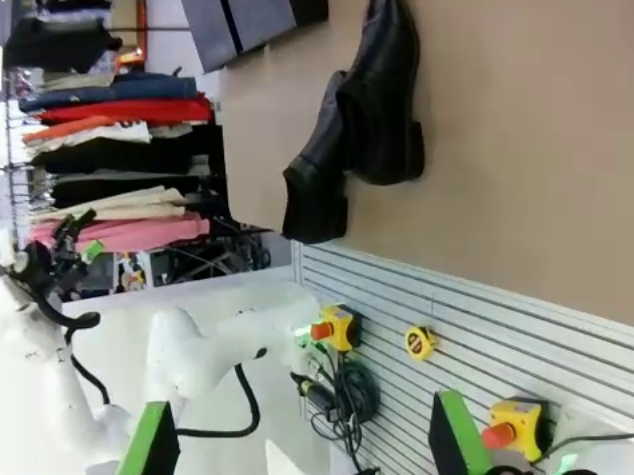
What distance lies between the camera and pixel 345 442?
114.3cm

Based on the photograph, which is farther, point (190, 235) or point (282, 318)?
point (190, 235)

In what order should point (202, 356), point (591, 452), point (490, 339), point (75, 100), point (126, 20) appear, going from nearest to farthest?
point (591, 452) < point (490, 339) < point (202, 356) < point (75, 100) < point (126, 20)

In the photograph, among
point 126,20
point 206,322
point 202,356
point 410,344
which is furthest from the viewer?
point 126,20

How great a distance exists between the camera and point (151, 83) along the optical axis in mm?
1855

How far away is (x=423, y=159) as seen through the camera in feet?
1.998

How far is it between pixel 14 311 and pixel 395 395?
76.4 cm

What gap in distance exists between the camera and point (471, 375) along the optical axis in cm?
76.3

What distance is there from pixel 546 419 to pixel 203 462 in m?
1.580

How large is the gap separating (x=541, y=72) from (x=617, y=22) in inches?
4.06

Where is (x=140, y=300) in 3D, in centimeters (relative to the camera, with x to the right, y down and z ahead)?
(-79.0, 27.9, 205.9)

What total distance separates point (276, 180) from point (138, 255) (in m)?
2.536

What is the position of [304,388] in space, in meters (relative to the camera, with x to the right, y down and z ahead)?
(-0.030, 0.398, 1.230)

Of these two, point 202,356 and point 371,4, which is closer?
point 371,4

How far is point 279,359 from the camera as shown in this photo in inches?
43.61

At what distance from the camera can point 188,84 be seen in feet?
6.399

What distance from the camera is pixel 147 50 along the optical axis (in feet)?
19.887

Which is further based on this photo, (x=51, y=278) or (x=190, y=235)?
(x=190, y=235)

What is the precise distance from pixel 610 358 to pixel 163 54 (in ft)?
18.890

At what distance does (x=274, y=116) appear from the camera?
3.113 feet

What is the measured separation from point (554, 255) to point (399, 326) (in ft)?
1.616

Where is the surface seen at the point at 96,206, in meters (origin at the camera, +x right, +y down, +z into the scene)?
(-0.899, -0.138, 1.842)

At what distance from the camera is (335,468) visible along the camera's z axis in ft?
4.340
